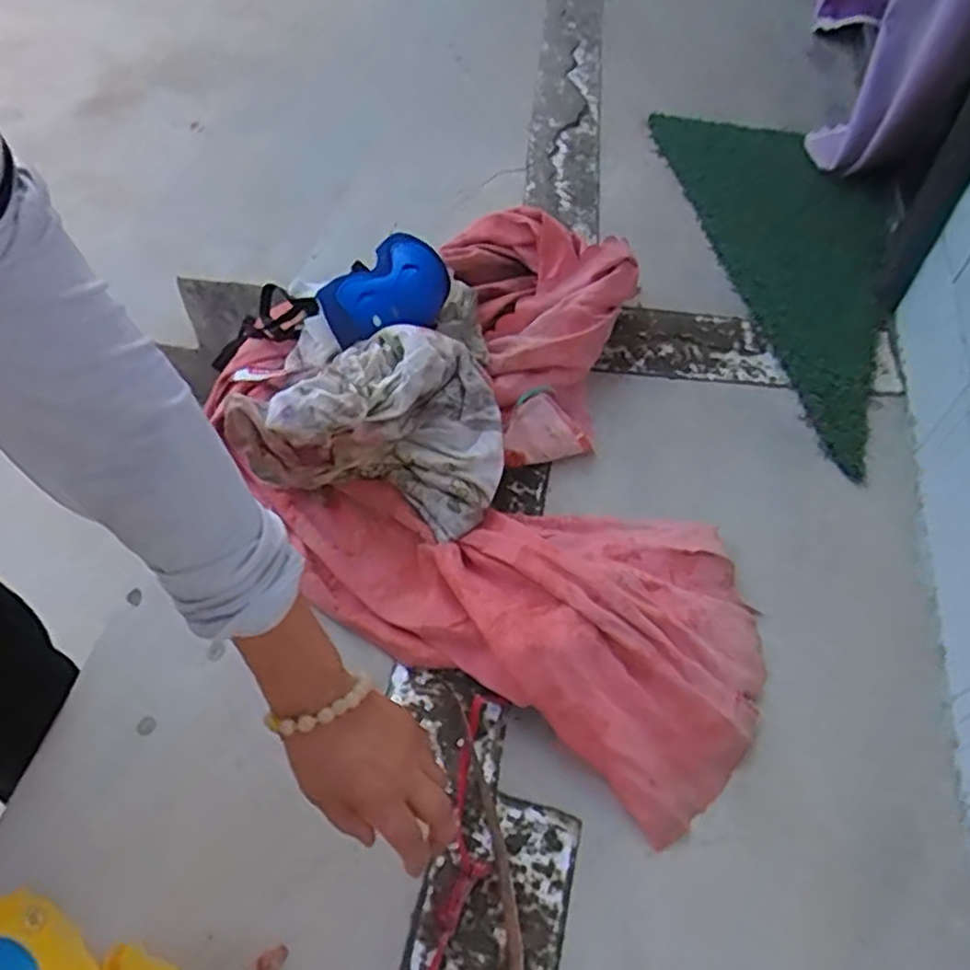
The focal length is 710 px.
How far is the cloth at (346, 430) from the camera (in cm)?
63.2
